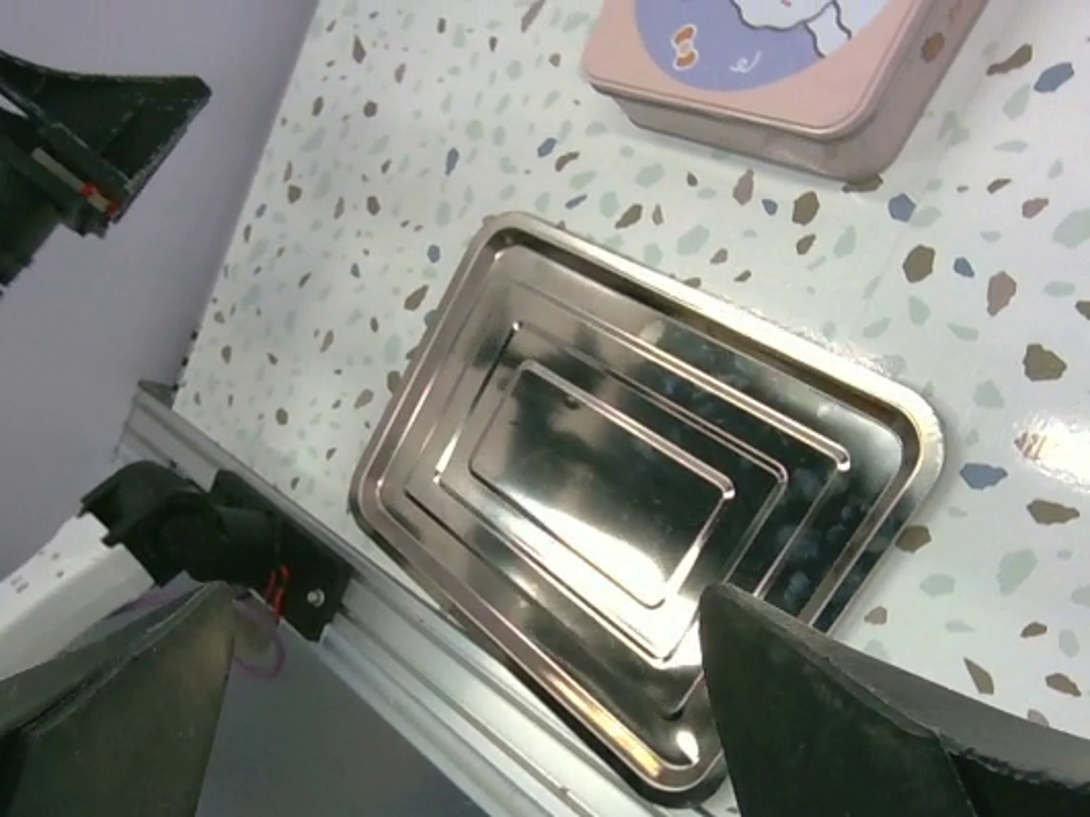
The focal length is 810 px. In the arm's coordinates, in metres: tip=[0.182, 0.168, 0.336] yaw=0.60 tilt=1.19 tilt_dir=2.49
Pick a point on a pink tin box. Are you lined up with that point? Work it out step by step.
Pink tin box: at (805, 83)
Going straight down, the gripper lands at: (876, 645)
Offset right in the picture ≈ 0.009 m (measured parallel to the ground, though from here the point appears left of the landing spot)
Offset up in the picture ≈ 0.269 m
Picture right, in the arm's axes = (cos(yaw), sin(yaw)) = (cos(0.60), sin(0.60)) = (0.825, 0.565)
Picture up, in the arm's axes = (-sin(yaw), cos(yaw)) = (-0.565, 0.825)
Move = offset right × picture right + offset up × picture up = 0.009 × (0.825, 0.565) + 0.269 × (-0.565, 0.825) = (-0.145, 0.227) m
Target = tip + move = (0.182, 0.168) + (-0.145, 0.227) = (0.037, 0.395) m
Length of the move = √((-0.145)² + 0.227²) = 0.269 m
Lined up (within 0.02 m)? 0.269 ≥ 0.02, so no
